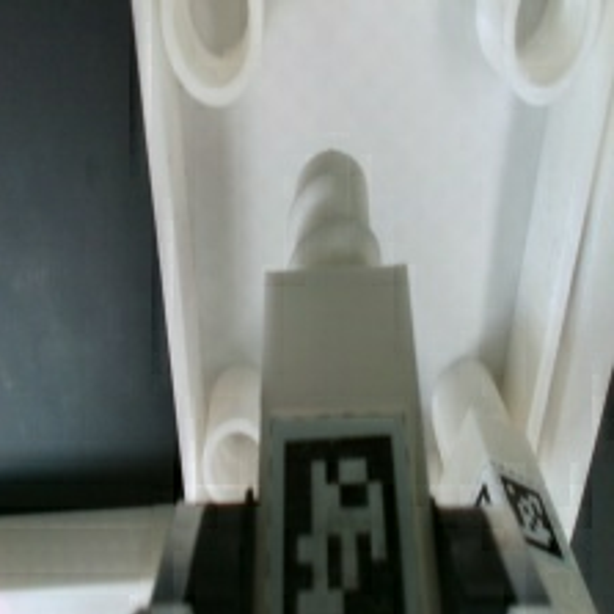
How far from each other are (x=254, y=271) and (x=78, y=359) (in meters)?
0.09

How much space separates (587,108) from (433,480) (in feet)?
0.40

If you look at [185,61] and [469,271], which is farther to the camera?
[469,271]

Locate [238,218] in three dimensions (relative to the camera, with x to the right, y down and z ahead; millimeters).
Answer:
(-31, -22, 196)

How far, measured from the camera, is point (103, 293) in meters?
0.21

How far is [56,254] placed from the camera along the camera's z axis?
0.657 ft

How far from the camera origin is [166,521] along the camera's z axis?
0.787ft

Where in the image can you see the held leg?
[342, 359]

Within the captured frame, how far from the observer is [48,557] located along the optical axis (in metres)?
0.23

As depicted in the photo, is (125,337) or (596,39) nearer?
(596,39)

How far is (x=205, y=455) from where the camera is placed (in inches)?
8.07

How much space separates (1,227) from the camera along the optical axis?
19.5 cm

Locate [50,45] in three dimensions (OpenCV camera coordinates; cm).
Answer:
(-10.2, -5.9, 17.4)

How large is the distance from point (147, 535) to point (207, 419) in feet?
0.20

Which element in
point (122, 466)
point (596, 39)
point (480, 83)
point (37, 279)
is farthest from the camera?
point (122, 466)

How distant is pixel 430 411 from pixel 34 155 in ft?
0.65

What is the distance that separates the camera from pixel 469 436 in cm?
19.6

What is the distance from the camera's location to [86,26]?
17.2cm
